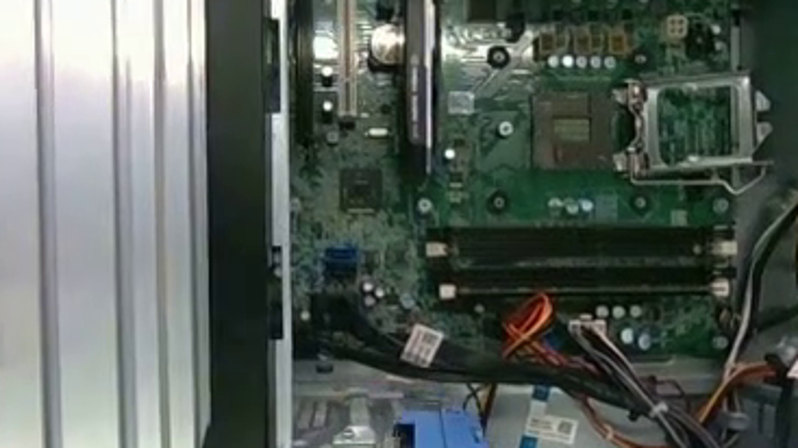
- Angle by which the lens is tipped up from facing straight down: 5 deg
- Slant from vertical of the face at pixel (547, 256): 80 deg
